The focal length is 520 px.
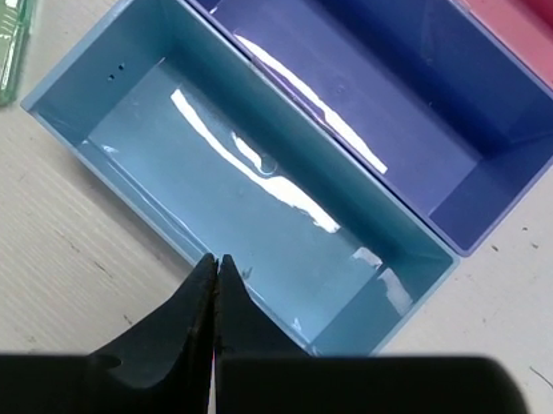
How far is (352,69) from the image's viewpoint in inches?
10.92

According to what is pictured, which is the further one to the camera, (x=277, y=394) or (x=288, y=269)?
(x=288, y=269)

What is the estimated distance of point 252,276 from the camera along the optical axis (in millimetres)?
271

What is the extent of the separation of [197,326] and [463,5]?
18.1 cm

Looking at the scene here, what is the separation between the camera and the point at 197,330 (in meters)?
0.091

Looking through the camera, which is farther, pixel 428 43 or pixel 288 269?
pixel 288 269

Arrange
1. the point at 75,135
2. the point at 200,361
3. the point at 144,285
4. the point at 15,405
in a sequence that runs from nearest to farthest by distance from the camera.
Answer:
the point at 15,405, the point at 200,361, the point at 75,135, the point at 144,285

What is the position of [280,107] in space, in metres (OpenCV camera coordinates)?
(0.001, -0.042, 0.218)

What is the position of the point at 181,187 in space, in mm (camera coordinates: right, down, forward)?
(-49, -10, 268)

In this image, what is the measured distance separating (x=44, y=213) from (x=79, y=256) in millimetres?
29

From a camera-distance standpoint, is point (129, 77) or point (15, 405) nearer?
point (15, 405)

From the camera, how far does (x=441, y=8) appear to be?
219 mm

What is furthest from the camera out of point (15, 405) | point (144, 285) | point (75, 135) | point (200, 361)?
point (144, 285)

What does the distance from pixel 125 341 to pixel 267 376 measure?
0.059 m

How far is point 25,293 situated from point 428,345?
8.42 inches

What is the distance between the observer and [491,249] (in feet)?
0.942

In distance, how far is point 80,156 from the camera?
19.9 centimetres

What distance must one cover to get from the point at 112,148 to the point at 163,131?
0.028 metres

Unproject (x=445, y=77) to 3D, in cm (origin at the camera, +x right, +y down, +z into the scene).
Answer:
(8.2, -6.3, 25.9)

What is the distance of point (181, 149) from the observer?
26.9 cm

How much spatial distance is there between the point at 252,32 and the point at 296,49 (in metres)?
0.025

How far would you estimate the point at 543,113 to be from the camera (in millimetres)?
226

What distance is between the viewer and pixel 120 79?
0.245 m
